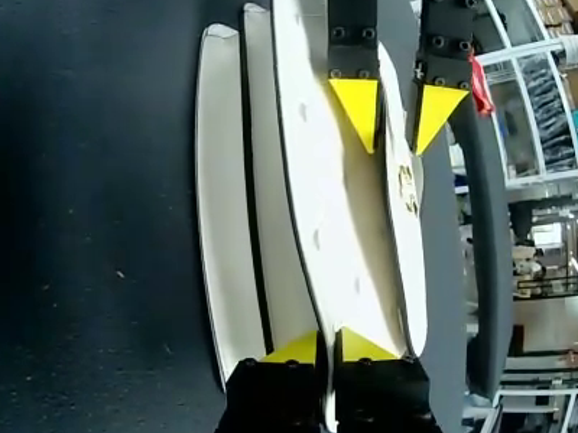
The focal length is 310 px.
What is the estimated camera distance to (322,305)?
0.10 meters

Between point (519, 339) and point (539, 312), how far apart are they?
1.701 ft

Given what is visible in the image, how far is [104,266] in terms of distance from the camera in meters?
0.10

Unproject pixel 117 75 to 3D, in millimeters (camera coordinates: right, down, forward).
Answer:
(-77, -60, 108)

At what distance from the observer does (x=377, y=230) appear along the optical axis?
5.74 inches

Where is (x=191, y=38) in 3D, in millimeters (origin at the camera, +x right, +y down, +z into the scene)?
(-54, -93, 136)

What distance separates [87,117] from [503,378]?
3090 millimetres

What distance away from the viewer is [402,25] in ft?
1.30

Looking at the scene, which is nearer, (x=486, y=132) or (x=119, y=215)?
(x=119, y=215)

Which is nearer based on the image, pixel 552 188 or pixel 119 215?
pixel 119 215

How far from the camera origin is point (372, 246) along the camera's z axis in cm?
14.2

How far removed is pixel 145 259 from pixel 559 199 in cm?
257.6

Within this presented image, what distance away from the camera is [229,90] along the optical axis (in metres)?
0.15

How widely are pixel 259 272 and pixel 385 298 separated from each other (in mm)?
65

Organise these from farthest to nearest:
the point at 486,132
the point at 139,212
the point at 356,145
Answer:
the point at 486,132, the point at 356,145, the point at 139,212

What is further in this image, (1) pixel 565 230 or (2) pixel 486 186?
(1) pixel 565 230

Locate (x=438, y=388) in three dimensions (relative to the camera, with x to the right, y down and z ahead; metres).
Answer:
(0.200, 0.243, 0.338)

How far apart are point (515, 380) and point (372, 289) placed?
295.9 cm

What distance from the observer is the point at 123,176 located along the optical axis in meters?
0.11

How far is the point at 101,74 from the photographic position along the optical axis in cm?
10.3

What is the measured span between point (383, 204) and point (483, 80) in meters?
1.45

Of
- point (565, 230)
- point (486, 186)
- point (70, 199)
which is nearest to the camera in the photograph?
point (70, 199)

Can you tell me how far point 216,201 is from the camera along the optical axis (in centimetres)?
13.9
